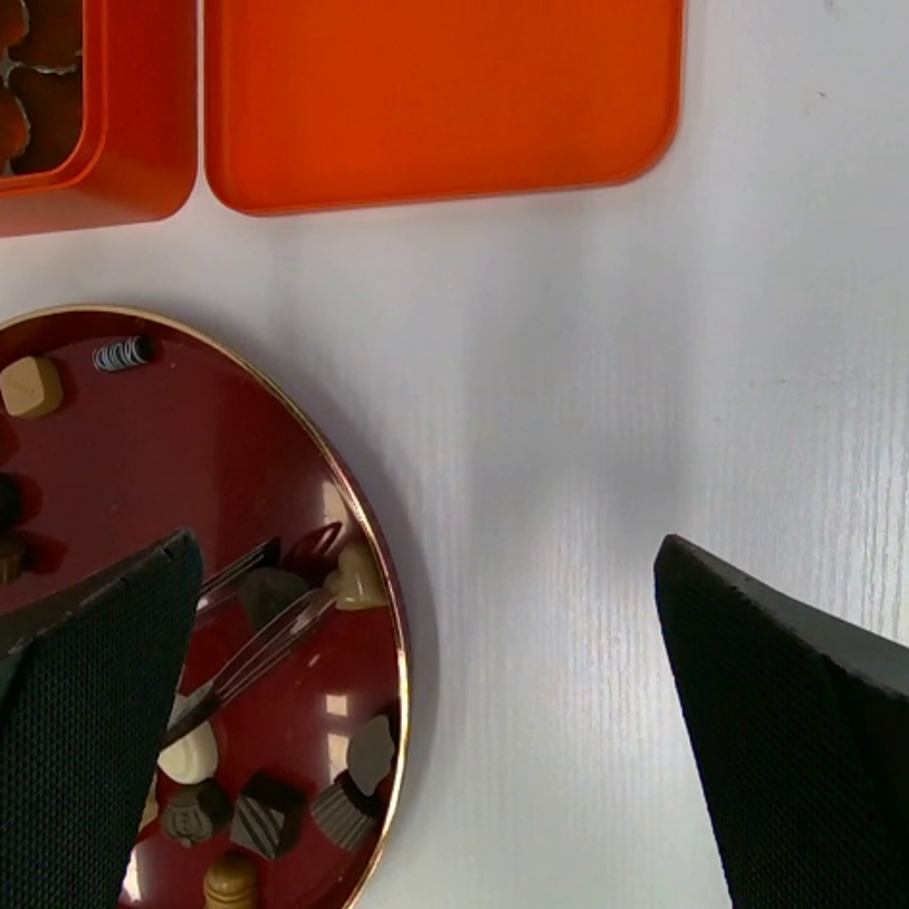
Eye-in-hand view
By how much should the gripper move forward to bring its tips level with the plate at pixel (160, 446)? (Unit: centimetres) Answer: 13.3 cm.
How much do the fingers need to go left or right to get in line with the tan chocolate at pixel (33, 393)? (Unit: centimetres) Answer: 18.2 cm to the left.
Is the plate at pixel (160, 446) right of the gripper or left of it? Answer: Left.
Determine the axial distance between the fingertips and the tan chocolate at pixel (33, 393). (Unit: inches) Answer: 6.2 in.
